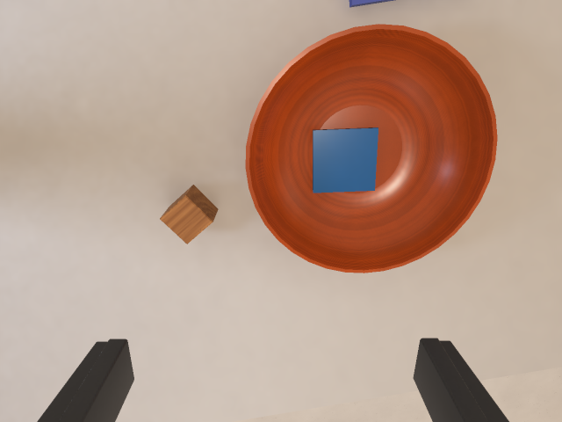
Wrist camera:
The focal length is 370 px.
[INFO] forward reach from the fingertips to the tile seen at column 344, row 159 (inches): 8.7
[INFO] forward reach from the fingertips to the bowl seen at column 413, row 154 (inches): 8.9
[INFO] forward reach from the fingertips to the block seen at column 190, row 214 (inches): 7.8
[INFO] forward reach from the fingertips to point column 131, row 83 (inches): 9.1
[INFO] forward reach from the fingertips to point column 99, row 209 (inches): 9.1
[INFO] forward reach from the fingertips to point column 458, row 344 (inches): 9.1
